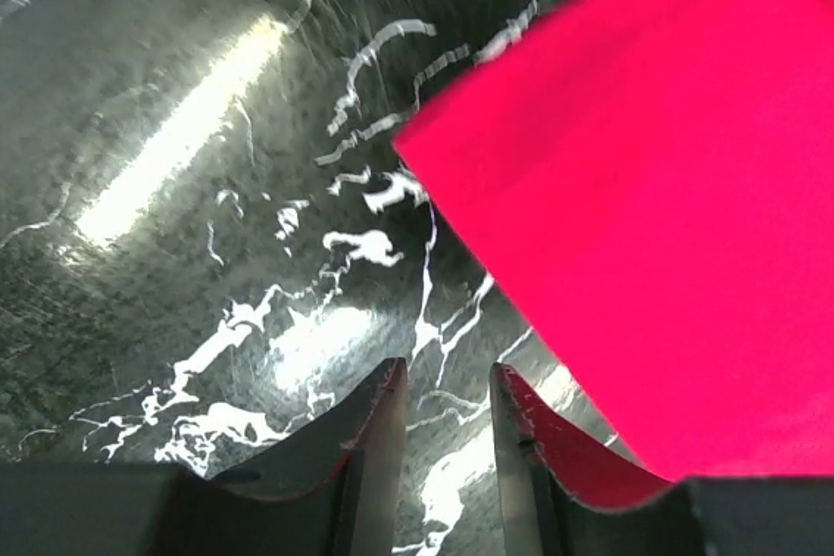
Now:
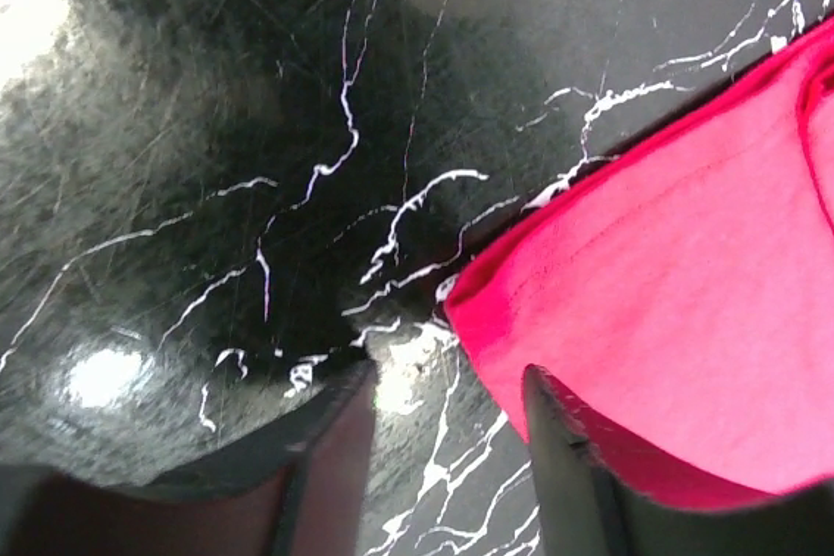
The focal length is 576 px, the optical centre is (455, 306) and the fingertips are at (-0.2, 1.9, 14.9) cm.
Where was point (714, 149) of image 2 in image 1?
out of view
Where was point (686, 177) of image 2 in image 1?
[654, 14]
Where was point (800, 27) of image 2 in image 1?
out of view
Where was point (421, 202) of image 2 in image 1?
[375, 57]
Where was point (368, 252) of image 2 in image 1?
[331, 103]
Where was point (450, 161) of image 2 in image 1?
[395, 12]
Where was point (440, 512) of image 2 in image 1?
[438, 375]
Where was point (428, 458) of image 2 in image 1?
[417, 314]
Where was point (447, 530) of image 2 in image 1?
[449, 396]
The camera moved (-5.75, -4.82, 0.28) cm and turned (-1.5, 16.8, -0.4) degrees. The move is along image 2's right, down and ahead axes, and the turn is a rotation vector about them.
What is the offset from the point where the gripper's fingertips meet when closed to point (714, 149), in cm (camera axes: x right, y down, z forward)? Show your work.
Same point in image 1: out of view, so can't triangulate
Depth by eye ≈ 16.2 cm
Right of the camera = (x - centre x) · depth / focal length = (714 - 455) · 16.2 / 576 = 7.3 cm
Down from the camera = (y - centre y) · depth / focal length = (149 - 306) · 16.2 / 576 = -4.4 cm
Offset = (right, down, depth) - fingertips = (7.3, -4.4, 16.2) - (-0.2, 1.9, 14.9) = (7.5, -6.3, 1.3) cm
Between the fingers? no
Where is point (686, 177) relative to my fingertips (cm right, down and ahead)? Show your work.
Same point in image 1: (654, 14)
Lens distortion: small
With the camera's turn undone = (654, 14) rotated by (1.5, -16.8, 0.4) degrees = (481, 12)
Shift in x = 481 - 686 = -205 px
Pixels from centre = 481 - 455 = 26 px
Depth = (focal length · move right - pixels from centre · move ahead) / shift = (576 · (-5.75) - 26 · 0.28) / (-205) = (-3312 - 7.28) / (-205) = -3319.28 / (-205) = 16.2 cm
Right of the camera = (x - centre x) · depth / focal length = (686 - 455) · 16.2 / 576 = 6.5 cm
Down from the camera = (y - centre y) · depth / focal length = (177 - 306) · 16.2 / 576 = -3.6 cm
Offset = (right, down, depth) - fingertips = (6.5, -3.6, 16.2) - (-0.2, 1.9, 14.9) = (6.7, -5.5, 1.3) cm
Between the fingers? no
